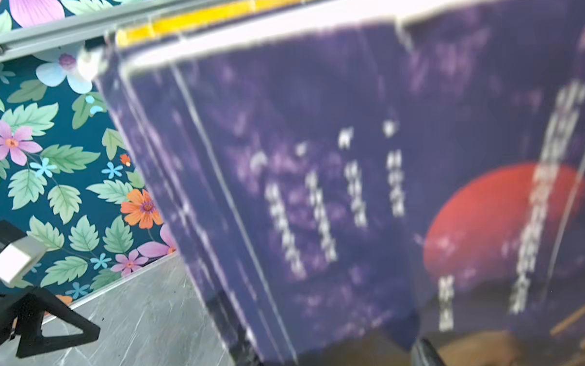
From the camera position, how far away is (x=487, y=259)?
0.266ft

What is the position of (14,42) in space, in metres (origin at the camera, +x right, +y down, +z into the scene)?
(-0.374, -0.180, 0.497)

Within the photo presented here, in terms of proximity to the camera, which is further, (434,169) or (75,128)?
(75,128)

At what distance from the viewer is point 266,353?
0.292ft

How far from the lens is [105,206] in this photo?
2.240ft

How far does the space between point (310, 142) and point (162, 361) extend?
0.540 meters

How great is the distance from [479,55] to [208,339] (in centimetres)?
53.7

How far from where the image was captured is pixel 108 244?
71.5 centimetres

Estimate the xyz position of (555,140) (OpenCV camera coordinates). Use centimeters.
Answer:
(5.5, -0.8, 6.2)

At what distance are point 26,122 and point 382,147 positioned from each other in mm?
678

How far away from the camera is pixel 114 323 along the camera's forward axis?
0.589 metres

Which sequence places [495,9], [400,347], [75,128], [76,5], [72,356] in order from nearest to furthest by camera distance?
[495,9]
[400,347]
[76,5]
[72,356]
[75,128]

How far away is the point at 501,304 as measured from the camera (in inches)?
3.56

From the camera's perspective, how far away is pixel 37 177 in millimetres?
622

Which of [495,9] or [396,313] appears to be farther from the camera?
[396,313]

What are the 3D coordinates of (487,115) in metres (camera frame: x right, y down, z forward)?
(0.038, -0.012, 0.059)

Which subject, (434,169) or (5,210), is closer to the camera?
(434,169)

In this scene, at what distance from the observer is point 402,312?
8.8 cm

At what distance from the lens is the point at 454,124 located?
0.060 meters

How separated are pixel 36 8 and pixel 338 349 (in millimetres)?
621

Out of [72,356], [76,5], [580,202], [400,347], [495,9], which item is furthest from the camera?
[72,356]

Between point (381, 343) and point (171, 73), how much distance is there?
83mm

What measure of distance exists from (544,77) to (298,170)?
0.049 meters
